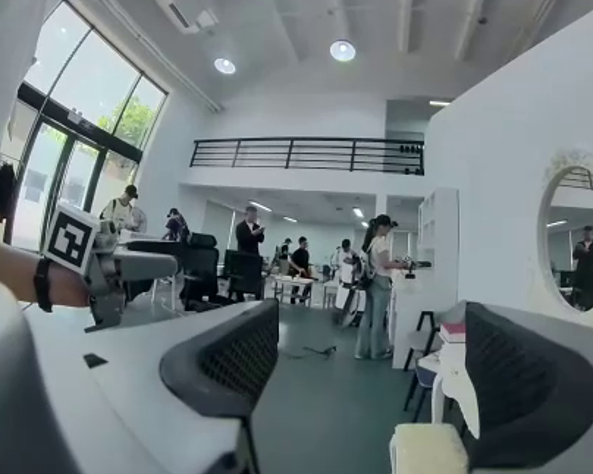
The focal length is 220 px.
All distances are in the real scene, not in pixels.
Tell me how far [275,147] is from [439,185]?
13.085 feet

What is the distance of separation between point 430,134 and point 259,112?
4555 mm

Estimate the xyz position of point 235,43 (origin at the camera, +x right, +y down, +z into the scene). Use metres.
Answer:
(-1.958, -4.828, 4.619)

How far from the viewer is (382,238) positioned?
2328 millimetres

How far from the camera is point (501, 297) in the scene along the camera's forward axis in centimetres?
97.9

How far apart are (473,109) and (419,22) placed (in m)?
4.292

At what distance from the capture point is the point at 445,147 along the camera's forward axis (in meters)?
2.373

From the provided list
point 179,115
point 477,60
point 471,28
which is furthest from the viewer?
point 179,115

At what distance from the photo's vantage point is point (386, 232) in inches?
92.12

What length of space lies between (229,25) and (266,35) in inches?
38.01

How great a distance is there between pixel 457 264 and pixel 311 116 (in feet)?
15.804

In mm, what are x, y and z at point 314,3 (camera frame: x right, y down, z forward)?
(-12, -4910, 3238)

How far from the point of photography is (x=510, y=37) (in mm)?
2185

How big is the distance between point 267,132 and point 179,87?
294.2 centimetres

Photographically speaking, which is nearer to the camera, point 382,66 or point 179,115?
point 382,66

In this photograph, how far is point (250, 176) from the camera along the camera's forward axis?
5434 millimetres

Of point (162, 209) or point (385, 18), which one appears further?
point (162, 209)

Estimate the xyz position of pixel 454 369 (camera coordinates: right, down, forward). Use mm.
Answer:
(626, 618, 759)

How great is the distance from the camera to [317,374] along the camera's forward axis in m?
2.020

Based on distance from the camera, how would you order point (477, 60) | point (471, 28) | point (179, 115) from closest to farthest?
point (471, 28)
point (477, 60)
point (179, 115)

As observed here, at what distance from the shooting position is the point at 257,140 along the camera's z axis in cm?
546.0

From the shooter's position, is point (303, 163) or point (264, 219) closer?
point (303, 163)

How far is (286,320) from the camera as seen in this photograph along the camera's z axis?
375.9 cm
